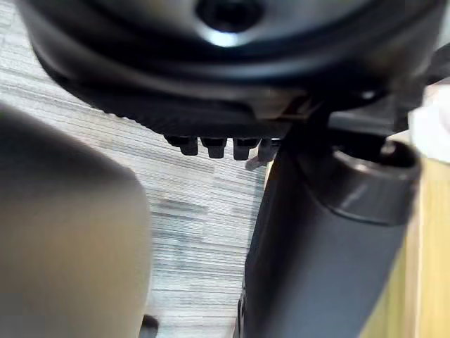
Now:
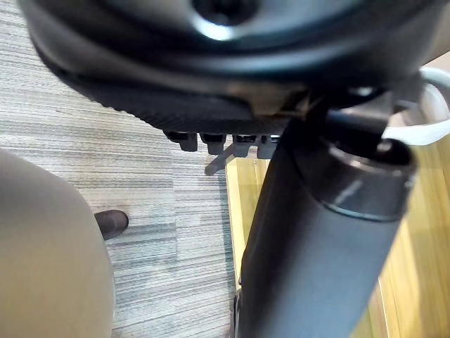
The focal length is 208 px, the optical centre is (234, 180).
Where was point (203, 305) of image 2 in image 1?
[216, 291]
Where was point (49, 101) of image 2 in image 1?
hidden
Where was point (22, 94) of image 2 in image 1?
hidden
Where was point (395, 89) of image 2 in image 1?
on the gripper
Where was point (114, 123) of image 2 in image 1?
hidden
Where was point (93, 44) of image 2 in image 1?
on the gripper
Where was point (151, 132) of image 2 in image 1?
hidden
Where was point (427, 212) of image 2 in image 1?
out of view
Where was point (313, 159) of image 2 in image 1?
on the gripper
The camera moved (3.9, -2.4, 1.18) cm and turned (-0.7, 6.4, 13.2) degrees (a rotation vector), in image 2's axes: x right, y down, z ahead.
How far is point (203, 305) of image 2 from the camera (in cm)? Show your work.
Same point in image 1: (216, 291)
Lens distortion: small
Without the rotation = (216, 291) rotated by (0.7, -6.4, -13.2) degrees = (218, 293)
Parallax in x = 218 - 203 = 15 px
Pixels from centre = 218 - 234 = -16 px
Depth = (focal length * move right - pixels from centre * move ahead) / parallax = (208 * 3.9 - (-16) * 1.18) / 15 = (811.2 - (-18.88)) / 15 = 830.08 / 15 = 55.3 cm
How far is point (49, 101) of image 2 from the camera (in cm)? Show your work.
Same point in image 1: hidden, so can't triangulate
Estimated depth ≈ 48.1 cm
